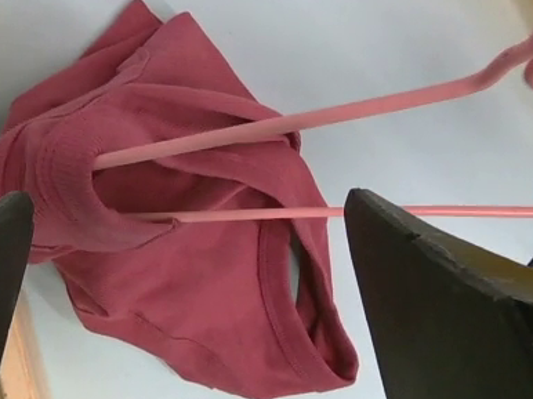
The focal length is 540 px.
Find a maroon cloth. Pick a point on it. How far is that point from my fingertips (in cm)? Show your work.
Where the fingertips would meet: pixel (187, 203), depth ≈ 14.9 cm
Maroon cloth: pixel (196, 294), depth ≈ 33.1 cm
Ahead = object depth - fingertip depth = 33.1 - 14.9 = 18.2 cm
Right of the fingertips ≈ 0.4 cm
Down from the fingertips ≈ 7.8 cm
Distance = √(ahead² + right² + down²) = √(18.2² + 0.4² + 7.8²) = 19.8 cm
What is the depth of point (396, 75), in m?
0.390
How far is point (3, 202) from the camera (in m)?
0.132
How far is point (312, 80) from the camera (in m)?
0.377
